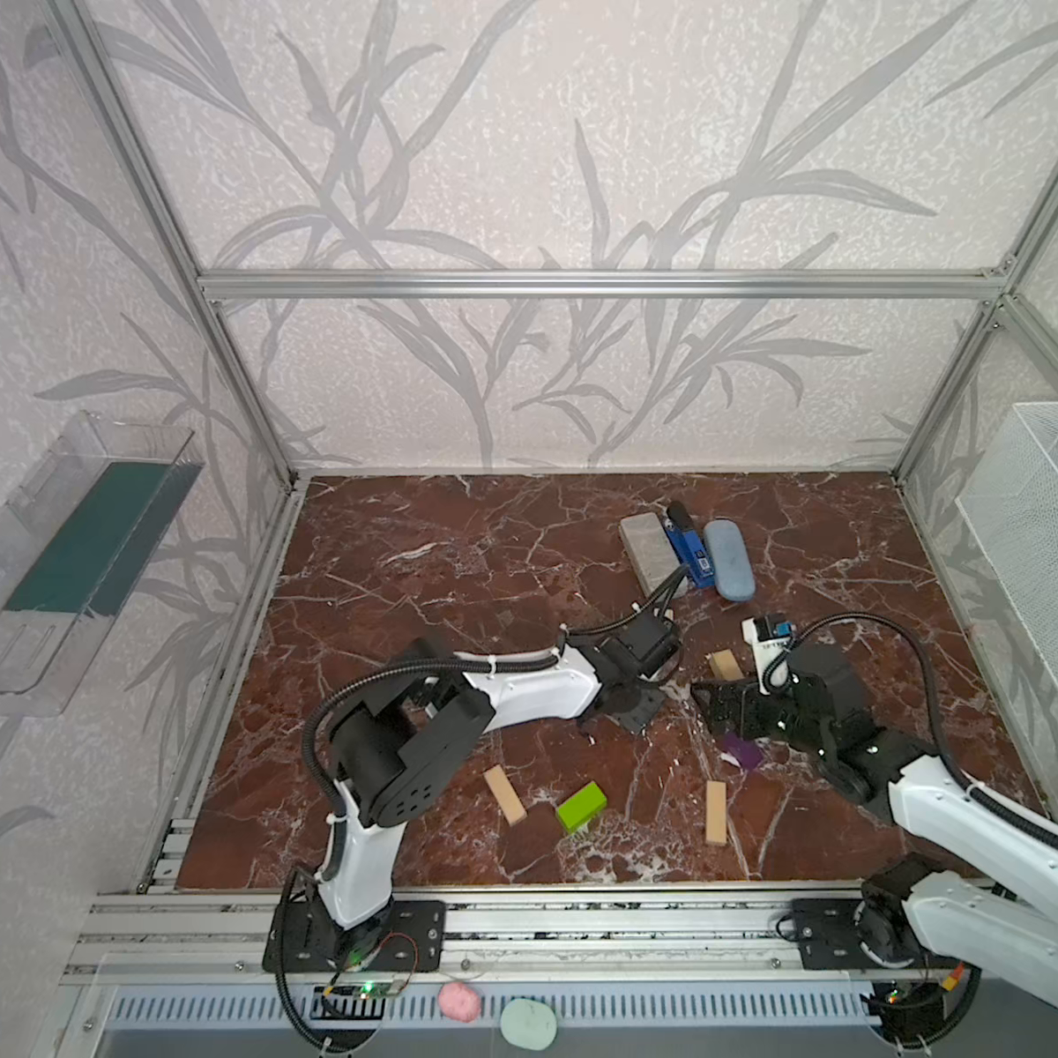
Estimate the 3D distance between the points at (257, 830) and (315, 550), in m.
0.458
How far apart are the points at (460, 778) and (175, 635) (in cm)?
47.1
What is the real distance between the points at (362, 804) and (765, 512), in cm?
89.7
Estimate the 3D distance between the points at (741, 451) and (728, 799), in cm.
66.7
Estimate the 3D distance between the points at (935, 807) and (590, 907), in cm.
43.0
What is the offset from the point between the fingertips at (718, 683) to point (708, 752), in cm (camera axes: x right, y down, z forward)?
-0.8, 10.2, 3.1
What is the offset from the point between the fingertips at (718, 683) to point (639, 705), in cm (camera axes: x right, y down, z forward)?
-10.9, 2.3, -2.3
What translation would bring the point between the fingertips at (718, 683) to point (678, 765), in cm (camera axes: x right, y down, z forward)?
-5.2, 11.6, 1.6
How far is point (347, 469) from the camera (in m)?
1.273
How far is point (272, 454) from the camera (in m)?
1.226
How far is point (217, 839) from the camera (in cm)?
82.8
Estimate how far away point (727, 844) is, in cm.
81.8
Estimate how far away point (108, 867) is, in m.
0.812
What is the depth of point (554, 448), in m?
1.245
